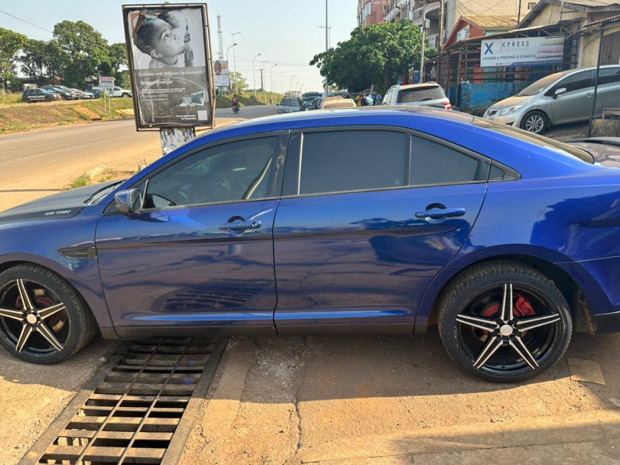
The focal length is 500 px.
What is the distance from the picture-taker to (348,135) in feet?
10.0

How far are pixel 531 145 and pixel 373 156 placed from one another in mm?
917

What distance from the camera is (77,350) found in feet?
11.1

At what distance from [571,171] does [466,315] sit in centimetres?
100

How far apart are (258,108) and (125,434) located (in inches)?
2771

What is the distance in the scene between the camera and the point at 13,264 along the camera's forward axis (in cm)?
331

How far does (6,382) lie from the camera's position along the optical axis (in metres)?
3.28

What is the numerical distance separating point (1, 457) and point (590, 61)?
2239cm

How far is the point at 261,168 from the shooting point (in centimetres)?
315

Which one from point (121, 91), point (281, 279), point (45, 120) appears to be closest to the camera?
point (281, 279)

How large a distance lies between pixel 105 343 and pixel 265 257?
5.59 feet

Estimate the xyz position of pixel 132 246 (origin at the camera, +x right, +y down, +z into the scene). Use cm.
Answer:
(-109, 9, 306)

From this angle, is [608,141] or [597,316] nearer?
[597,316]

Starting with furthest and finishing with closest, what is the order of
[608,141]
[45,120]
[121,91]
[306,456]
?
1. [121,91]
2. [45,120]
3. [608,141]
4. [306,456]

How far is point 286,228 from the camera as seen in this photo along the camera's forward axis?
114 inches

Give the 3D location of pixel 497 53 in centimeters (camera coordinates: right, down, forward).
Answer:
(809, -772, 2153)

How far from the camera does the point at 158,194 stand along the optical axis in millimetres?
3220

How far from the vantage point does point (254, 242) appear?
2.93 meters

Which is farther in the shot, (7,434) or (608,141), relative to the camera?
(608,141)

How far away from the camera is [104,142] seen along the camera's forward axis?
66.9 ft

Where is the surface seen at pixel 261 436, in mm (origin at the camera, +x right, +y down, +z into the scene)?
(-260, 1106, 2696)

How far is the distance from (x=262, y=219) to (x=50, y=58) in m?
74.0

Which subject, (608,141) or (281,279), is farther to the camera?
(608,141)
